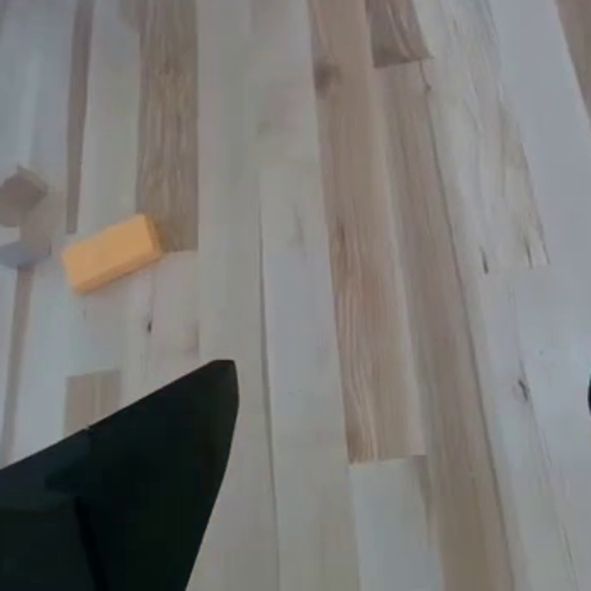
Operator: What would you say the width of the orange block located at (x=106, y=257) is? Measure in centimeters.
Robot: Probably around 3.2 centimeters.
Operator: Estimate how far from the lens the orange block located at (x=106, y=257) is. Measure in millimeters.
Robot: Close to 356 millimeters.
